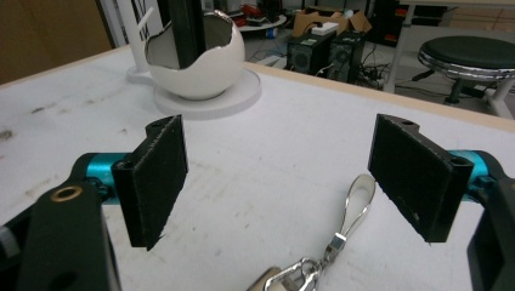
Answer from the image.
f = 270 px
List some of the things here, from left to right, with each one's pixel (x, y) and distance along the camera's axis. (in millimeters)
1. white round base: [133, 75], 456 mm
2. white cracked egg bowl: [218, 68], 329 mm
3. white round base: [245, 91], 393 mm
4. silver keychain: [304, 275], 175 mm
5. cardboard box: [305, 20], 2430 mm
6. black computer tower: [307, 53], 1547 mm
7. black computer tower: [346, 51], 1599 mm
8. black round stool: [460, 58], 845 mm

